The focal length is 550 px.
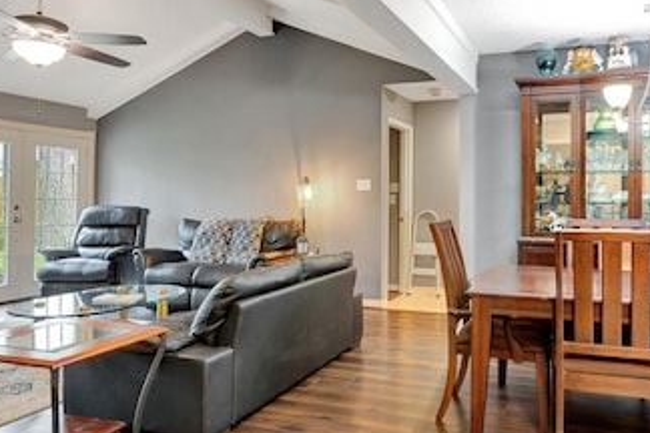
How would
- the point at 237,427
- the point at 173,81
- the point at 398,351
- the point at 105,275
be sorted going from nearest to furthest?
1. the point at 237,427
2. the point at 398,351
3. the point at 105,275
4. the point at 173,81

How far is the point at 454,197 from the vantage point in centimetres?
687

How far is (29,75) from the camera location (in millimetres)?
6266

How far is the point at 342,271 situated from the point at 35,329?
81.2 inches

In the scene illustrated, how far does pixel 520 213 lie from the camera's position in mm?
4763

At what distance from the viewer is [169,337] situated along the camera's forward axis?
2.95m

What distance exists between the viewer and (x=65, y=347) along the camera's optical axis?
2.40 metres

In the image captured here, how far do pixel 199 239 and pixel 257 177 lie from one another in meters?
1.09

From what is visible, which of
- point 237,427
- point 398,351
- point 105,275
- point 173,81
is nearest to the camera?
point 237,427

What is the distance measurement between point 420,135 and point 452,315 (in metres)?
4.31

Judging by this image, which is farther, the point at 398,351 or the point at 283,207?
the point at 283,207

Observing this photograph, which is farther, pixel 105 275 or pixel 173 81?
pixel 173 81

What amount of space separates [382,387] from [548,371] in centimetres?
113

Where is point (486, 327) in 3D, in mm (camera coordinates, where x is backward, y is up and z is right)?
(-2653, -533, 797)

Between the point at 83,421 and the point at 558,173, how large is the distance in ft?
12.4

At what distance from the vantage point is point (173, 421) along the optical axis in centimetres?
280

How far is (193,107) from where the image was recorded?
7146mm

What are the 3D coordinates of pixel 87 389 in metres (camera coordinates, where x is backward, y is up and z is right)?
(-2.95, -0.85, -1.17)

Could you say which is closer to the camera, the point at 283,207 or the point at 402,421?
the point at 402,421

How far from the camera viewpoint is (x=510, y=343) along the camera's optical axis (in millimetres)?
2828

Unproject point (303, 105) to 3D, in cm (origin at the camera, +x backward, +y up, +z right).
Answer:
(-643, 134, -22)

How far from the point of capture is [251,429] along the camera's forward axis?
9.81 feet

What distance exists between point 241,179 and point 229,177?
0.18 metres
